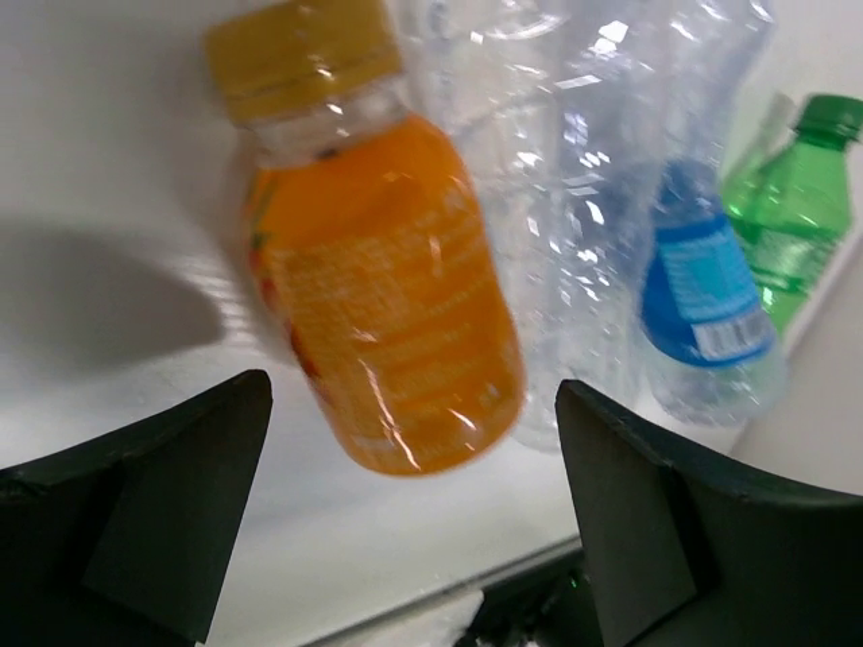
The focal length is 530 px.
(1) Turned upside down, would this picture show the green bottle located at (789, 205) on the gripper's right? Format: JSON
Solution: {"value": "no"}
(2) Which side should I shove the green bottle located at (789, 205) from, left or right, so it slides out of the frame across the more distant side edge? Format: JSON
Solution: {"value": "right"}
(3) If the camera's near clipping plane were pushed steadily outward, which of the green bottle located at (789, 205) or the orange bottle located at (372, 259) would get clipped first? Format: JSON
Solution: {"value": "the orange bottle"}
